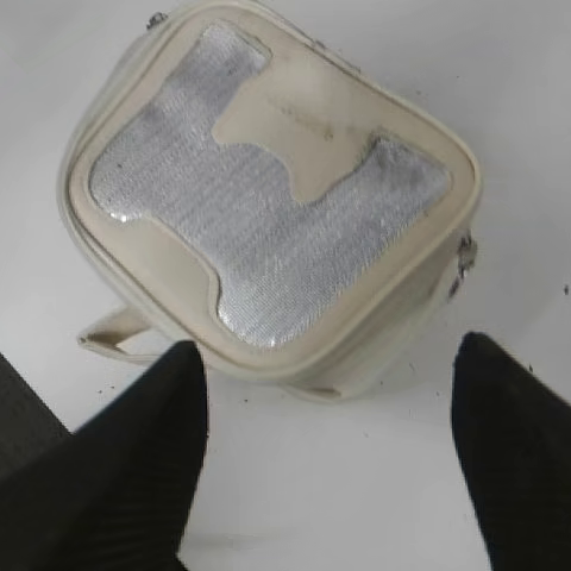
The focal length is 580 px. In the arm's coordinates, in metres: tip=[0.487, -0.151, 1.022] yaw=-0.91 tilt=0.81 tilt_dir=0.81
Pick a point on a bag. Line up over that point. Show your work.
Bag: at (274, 211)
Where the gripper would land: (385, 452)
Error right in the picture ~ -0.035 m
Error up in the picture ~ 0.090 m
Picture right, in the arm's axes = (cos(yaw), sin(yaw)) = (cos(-0.91), sin(-0.91)) = (0.614, -0.790)
Picture up, in the arm's axes = (-sin(yaw), cos(yaw)) = (0.790, 0.614)
Move = error right * picture right + error up * picture up = -0.035 * (0.614, -0.790) + 0.090 * (0.790, 0.614) = (0.050, 0.083) m
Target = tip + move = (0.487, -0.151) + (0.050, 0.083) = (0.537, -0.068) m
Distance to move = sqrt(0.050**2 + 0.083**2) = 0.097 m
Lined up already (within 0.02 m)? 0.097 >= 0.02, so no
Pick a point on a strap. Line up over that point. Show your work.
Strap: at (107, 333)
Where the gripper would land: (385, 452)
Error right in the picture ~ -0.182 m
Error up in the picture ~ 0.081 m
Picture right, in the arm's axes = (cos(yaw), sin(yaw)) = (cos(-0.91), sin(-0.91)) = (0.614, -0.790)
Picture up, in the arm's axes = (-sin(yaw), cos(yaw)) = (0.790, 0.614)
Move = error right * picture right + error up * picture up = -0.182 * (0.614, -0.790) + 0.081 * (0.790, 0.614) = (-0.048, 0.194) m
Target = tip + move = (0.487, -0.151) + (-0.048, 0.194) = (0.439, 0.043) m
Distance to move = sqrt((-0.048)**2 + 0.194**2) = 0.200 m
Lined up already (within 0.02 m)? 0.200 >= 0.02, so no
